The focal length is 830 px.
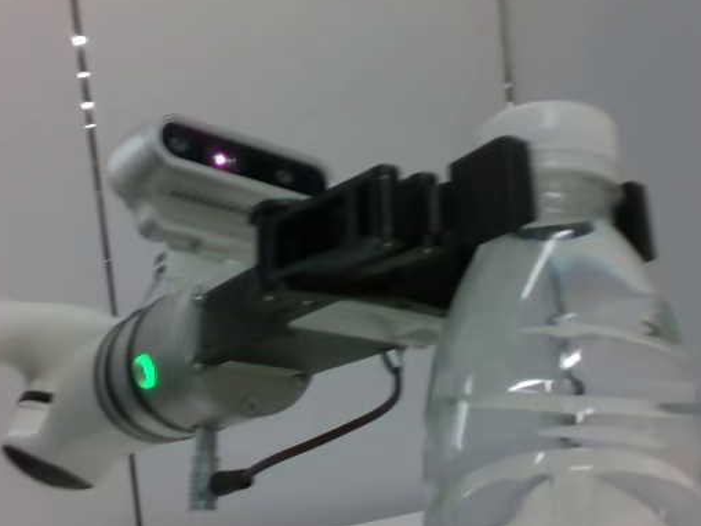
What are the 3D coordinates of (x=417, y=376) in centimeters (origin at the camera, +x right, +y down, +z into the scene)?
(6.6, 11.2, 82.4)

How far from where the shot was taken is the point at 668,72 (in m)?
0.639

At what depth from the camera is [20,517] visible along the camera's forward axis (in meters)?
0.695

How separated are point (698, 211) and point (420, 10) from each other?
13.55 inches

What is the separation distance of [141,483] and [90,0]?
0.419m

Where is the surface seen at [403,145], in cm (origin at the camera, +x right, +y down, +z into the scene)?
(5.2, -11.4, 81.4)

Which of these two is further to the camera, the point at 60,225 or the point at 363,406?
the point at 363,406

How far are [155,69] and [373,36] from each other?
209 millimetres

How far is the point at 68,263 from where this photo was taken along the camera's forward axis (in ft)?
2.332

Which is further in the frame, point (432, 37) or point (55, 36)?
point (432, 37)

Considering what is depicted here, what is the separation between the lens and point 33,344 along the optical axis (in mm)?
383

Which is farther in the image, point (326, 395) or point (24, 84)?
point (326, 395)

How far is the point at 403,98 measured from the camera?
814 millimetres

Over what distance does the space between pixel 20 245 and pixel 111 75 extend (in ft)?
0.537

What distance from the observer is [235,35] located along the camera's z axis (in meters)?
0.760

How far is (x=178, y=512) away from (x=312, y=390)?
16.2cm

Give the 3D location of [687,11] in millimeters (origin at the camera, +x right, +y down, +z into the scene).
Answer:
(244, -181, 614)

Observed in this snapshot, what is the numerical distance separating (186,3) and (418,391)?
0.421m

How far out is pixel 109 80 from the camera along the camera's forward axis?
2.373 feet

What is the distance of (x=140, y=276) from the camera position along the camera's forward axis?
0.727 m

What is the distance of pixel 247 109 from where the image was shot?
30.05 inches
